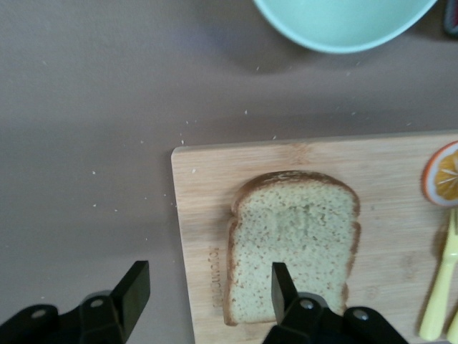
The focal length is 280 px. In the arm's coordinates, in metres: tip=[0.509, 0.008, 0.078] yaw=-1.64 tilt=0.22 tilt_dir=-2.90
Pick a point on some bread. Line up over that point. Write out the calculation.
Bread: pixel (295, 218)
Where the gripper would land: (210, 219)
Offset right in the picture ≈ 0.066 m
Offset up in the picture ≈ 0.004 m
Picture right, in the arm's axes = (cos(yaw), sin(yaw)) = (cos(-1.64), sin(-1.64)) = (-0.069, -0.998)
Picture up, in the arm's axes = (-sin(yaw), cos(yaw)) = (0.998, -0.069)
Move = offset right × picture right + offset up × picture up = 0.066 × (-0.069, -0.998) + 0.004 × (0.998, -0.069) = (-0.001, -0.066) m
New position = tip + move = (0.509, 0.008) + (-0.001, -0.066) = (0.508, -0.058) m
Distance to move = √((-0.001)² + (-0.066)²) = 0.066 m
Already lined up (within 0.02 m)? 0.066 ≥ 0.02, so no
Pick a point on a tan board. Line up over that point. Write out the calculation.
Tan board: pixel (390, 279)
Where the gripper would land: (210, 219)
Offset right in the picture ≈ 0.171 m
Offset up in the picture ≈ -0.077 m
Picture right, in the arm's axes = (cos(yaw), sin(yaw)) = (cos(-1.64), sin(-1.64)) = (-0.069, -0.998)
Picture up, in the arm's axes = (-sin(yaw), cos(yaw)) = (0.998, -0.069)
Move = offset right × picture right + offset up × picture up = 0.171 × (-0.069, -0.998) + (-0.077) × (0.998, -0.069) = (-0.089, -0.165) m
New position = tip + move = (0.509, 0.008) + (-0.089, -0.165) = (0.420, -0.157) m
Distance to move = √((-0.089)² + (-0.165)²) = 0.187 m
Already lined up (within 0.02 m)? 0.187 ≥ 0.02, so no
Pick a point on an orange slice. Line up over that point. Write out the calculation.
Orange slice: pixel (441, 171)
Where the gripper would land: (210, 219)
Offset right in the picture ≈ 0.189 m
Offset up in the picture ≈ 0.036 m
Picture right, in the arm's axes = (cos(yaw), sin(yaw)) = (cos(-1.64), sin(-1.64)) = (-0.069, -0.998)
Picture up, in the arm's axes = (-sin(yaw), cos(yaw)) = (0.998, -0.069)
Move = offset right × picture right + offset up × picture up = 0.189 × (-0.069, -0.998) + 0.036 × (0.998, -0.069) = (0.023, -0.191) m
New position = tip + move = (0.509, 0.008) + (0.023, -0.191) = (0.532, -0.183) m
Distance to move = √(0.023² + (-0.191)²) = 0.192 m
Already lined up (within 0.02 m)? 0.192 ≥ 0.02, so no
